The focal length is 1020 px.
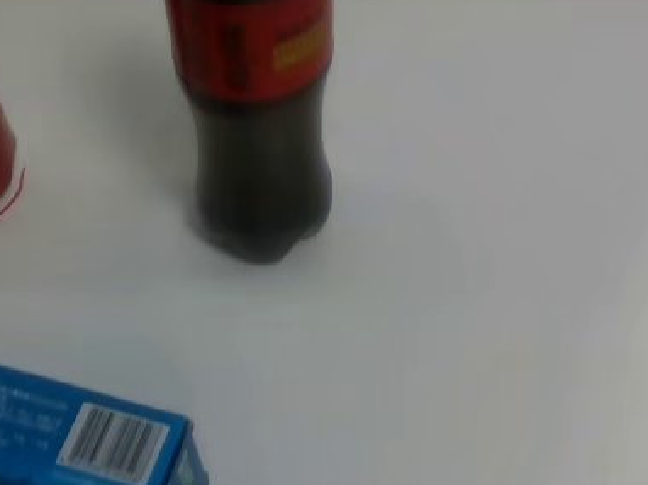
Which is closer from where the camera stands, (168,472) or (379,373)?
(168,472)

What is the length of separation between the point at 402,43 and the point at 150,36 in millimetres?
136

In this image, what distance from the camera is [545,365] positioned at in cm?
44.7

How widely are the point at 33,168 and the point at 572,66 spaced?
0.922 ft

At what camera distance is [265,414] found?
0.430 m

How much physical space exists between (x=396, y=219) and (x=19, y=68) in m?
0.222

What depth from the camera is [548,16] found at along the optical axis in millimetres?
571

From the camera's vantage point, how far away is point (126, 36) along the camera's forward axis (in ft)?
1.840

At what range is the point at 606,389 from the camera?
44.1cm

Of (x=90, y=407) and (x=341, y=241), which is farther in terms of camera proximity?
(x=341, y=241)

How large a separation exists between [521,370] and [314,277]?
0.101 m

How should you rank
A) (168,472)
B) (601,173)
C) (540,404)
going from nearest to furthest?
(168,472) < (540,404) < (601,173)

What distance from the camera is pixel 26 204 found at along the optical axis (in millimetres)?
494

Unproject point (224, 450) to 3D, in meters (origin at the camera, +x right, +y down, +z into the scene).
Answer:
(-0.041, 0.087, 0.421)

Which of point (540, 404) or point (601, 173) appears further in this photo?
point (601, 173)

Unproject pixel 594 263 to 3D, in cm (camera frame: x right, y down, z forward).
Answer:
(12.2, 1.0, 47.8)

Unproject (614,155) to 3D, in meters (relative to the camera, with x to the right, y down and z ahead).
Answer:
(0.140, -0.042, 0.516)

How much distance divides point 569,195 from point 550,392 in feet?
0.352

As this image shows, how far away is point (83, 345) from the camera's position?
0.449 m

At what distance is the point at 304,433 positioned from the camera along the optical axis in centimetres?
42.5

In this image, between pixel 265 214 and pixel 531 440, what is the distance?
0.478 feet

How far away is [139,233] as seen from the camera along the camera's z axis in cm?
48.5

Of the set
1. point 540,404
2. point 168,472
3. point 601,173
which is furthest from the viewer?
point 601,173
